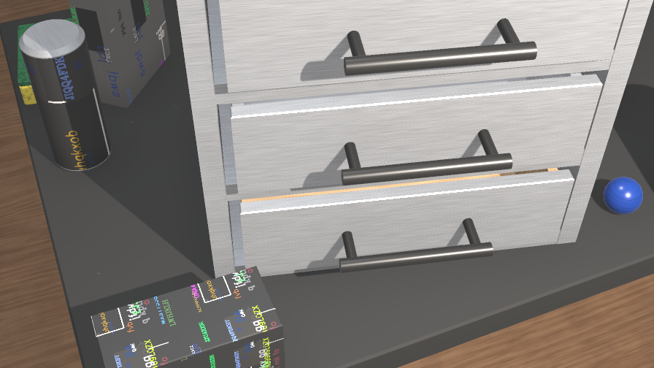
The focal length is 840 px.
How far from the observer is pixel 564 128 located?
0.596m

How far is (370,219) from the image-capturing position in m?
0.634

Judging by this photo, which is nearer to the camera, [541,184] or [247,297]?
[247,297]

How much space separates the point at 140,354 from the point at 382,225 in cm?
20.7

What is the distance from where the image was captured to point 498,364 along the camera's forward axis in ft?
4.468

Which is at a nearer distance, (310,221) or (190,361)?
(190,361)

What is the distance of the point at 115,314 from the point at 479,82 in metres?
0.339

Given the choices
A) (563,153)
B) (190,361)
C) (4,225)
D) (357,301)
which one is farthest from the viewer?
(4,225)

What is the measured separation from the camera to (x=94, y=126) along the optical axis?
29.15 inches

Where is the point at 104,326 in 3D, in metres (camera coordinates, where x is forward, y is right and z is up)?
(0.554, -0.147, -0.094)

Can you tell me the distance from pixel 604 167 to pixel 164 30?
1.506 feet

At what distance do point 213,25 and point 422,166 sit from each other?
177mm

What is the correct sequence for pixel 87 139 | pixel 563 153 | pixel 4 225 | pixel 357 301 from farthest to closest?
pixel 4 225 > pixel 87 139 > pixel 357 301 > pixel 563 153

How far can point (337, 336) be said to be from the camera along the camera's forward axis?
2.098 ft

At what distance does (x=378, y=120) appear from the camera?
0.565 meters

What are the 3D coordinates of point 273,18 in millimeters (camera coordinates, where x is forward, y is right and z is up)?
(497, -32, 98)

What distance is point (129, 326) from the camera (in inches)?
21.78

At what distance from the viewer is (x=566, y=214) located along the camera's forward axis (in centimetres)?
68.2

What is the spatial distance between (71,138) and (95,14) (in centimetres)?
11.7

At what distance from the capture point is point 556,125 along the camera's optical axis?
59.4cm

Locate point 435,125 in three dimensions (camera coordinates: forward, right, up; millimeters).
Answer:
(576, 74, 40)

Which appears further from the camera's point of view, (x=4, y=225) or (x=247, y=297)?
(x=4, y=225)

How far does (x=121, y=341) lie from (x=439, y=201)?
0.251 metres
